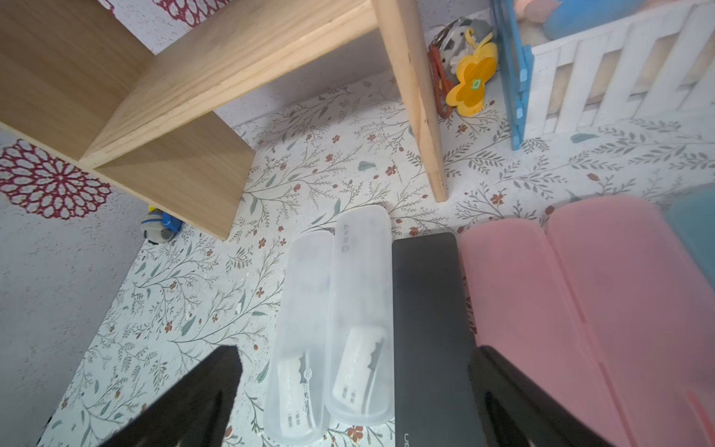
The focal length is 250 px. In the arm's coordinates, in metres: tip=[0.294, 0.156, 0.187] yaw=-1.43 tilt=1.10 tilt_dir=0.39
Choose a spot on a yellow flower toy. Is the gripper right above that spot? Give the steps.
Yellow flower toy: at (477, 66)
Spot straight below the gripper: (434, 379)
Error right in the picture ≈ 0.111 m
Error up in the picture ≈ 0.305 m
Picture right, in the arm's axes = (cos(yaw), sin(yaw)) = (cos(-1.43), sin(-1.43)) = (0.140, -0.990)
Picture up, in the arm's axes = (-sin(yaw), cos(yaw)) = (0.990, 0.140)
Move = error right * picture right + error up * picture up = 0.111 * (0.140, -0.990) + 0.305 * (0.990, 0.140) = (0.317, -0.067) m
Goal = tip + move = (0.294, 0.156) + (0.317, -0.067) = (0.611, 0.089) m
Length of the move = sqrt(0.317^2 + (-0.067)^2) = 0.324 m
Lined up (within 0.02 m)? 0.324 >= 0.02, so no
